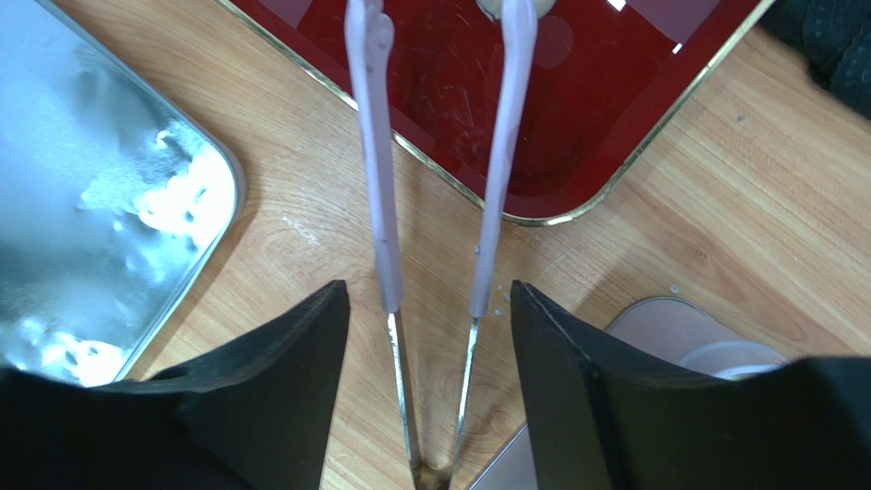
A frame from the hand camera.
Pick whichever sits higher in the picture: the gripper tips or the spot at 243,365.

the gripper tips

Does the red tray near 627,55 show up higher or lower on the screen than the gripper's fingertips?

higher

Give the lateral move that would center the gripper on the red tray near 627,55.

right by 6.9cm

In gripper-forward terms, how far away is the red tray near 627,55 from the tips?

about 6.4cm

